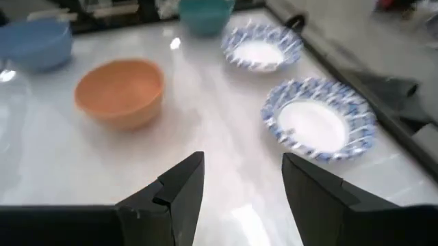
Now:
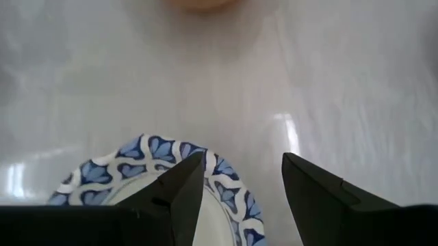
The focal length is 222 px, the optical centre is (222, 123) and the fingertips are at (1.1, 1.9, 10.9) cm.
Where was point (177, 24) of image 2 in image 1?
[113, 138]
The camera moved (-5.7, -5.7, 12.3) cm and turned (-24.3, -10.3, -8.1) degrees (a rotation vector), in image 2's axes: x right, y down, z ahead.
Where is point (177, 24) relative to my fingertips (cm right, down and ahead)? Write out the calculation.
Same point in image 1: (113, 138)
Lens distortion: small, but the parallax is too slight for a reliable depth
Depth by eye ≈ 25.4 cm
Right of the camera = (x − centre x) × depth / focal length = (177 − 222) × 25.4 / 222 = -5.1 cm
Down from the camera = (y − centre y) × depth / focal length = (24 − 123) × 25.4 / 222 = -11.3 cm
From the fingertips = (right, down, depth) − fingertips = (-5.1, -11.3, 25.4) − (1.1, 1.9, 10.9) = (-6.2, -13.2, 14.5) cm
Between the fingers? no
